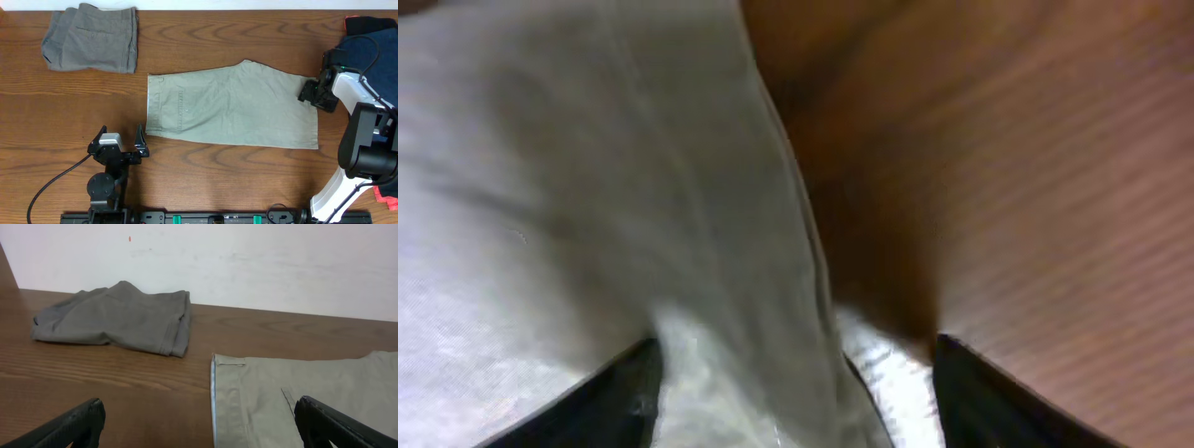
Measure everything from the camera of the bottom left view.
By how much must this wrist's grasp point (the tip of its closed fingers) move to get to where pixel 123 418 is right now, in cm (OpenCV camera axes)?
(-10.2, 7.6, 17.3)

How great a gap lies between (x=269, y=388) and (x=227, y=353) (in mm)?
110

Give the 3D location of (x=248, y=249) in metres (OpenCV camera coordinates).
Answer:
(0.123, -0.223, 0.518)

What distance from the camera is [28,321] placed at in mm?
452

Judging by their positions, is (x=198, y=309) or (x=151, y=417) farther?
(x=198, y=309)

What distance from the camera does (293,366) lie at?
39.2 centimetres

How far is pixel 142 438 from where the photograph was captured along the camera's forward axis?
0.812 feet

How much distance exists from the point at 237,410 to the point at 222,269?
383 millimetres

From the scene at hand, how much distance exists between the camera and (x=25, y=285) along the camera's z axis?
588 mm

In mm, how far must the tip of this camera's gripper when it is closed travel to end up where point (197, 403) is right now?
215

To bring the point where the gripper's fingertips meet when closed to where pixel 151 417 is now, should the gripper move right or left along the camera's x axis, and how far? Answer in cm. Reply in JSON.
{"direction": "left", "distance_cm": 6.6}

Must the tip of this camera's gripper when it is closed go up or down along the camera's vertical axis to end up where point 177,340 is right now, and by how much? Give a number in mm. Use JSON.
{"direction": "up", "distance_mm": 27}

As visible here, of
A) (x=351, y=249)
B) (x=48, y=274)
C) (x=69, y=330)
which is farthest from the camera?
(x=48, y=274)

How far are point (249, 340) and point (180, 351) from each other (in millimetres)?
173

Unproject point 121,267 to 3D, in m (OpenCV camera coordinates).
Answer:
(-0.216, -0.189, 0.549)

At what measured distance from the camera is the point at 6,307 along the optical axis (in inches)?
19.67

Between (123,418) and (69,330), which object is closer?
(123,418)

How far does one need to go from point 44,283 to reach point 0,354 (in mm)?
311

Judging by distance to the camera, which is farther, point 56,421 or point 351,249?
point 351,249

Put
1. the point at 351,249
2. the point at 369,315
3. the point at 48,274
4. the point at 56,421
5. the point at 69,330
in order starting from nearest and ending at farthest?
the point at 56,421
the point at 69,330
the point at 351,249
the point at 48,274
the point at 369,315

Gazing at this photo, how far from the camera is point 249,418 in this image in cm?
28.3

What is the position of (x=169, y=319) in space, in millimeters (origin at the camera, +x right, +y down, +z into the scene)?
(-65, -35, 421)

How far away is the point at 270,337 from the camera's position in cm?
47.8

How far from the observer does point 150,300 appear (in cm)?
49.2

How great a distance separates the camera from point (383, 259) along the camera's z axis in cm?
52.3

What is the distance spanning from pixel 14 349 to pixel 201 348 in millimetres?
349

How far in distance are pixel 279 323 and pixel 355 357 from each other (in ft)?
0.609
